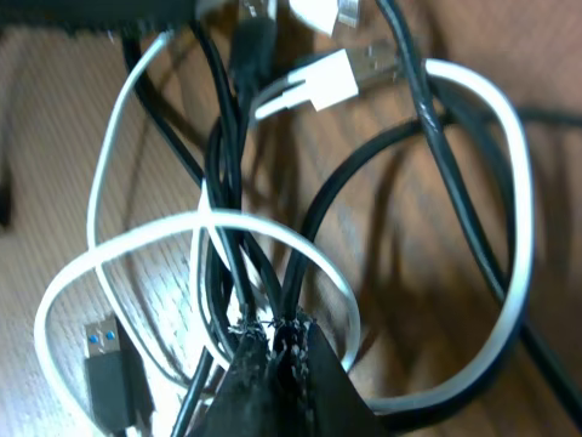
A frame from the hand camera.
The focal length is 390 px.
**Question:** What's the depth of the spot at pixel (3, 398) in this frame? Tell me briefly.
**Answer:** Estimated at 16.5 centimetres.

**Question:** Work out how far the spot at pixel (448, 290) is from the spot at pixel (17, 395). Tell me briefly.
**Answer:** Just about 17.8 centimetres.

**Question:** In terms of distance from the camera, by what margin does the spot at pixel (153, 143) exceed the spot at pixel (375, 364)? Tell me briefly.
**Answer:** I'd say 2.7 centimetres.

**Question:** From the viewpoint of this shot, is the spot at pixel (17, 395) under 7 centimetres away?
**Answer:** No.

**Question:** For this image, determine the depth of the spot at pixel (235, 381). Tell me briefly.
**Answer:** Its depth is about 6.8 centimetres.

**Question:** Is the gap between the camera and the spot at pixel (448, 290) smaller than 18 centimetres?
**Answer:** Yes.

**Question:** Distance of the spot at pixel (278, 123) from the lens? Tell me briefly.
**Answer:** 13.5 centimetres, roughly.

